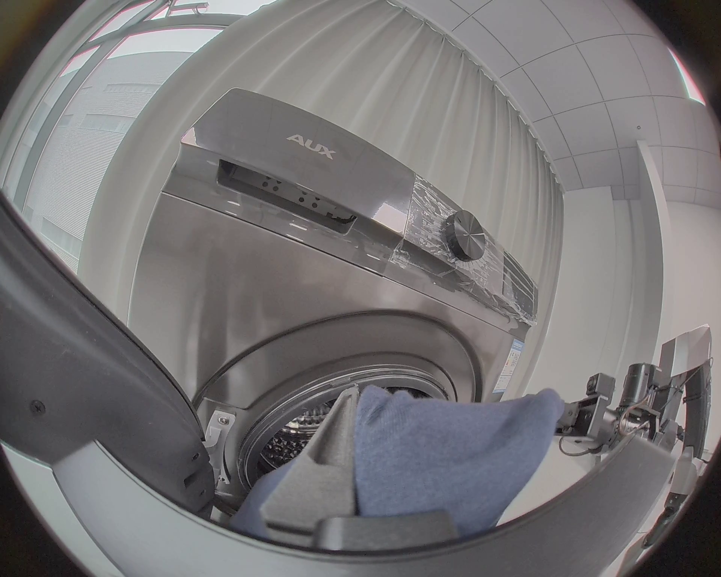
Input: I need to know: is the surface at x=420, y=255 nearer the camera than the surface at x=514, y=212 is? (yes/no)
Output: Yes
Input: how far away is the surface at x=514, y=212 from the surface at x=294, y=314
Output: Approximately 1618 mm.
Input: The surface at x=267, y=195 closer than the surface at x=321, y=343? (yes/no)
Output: Yes
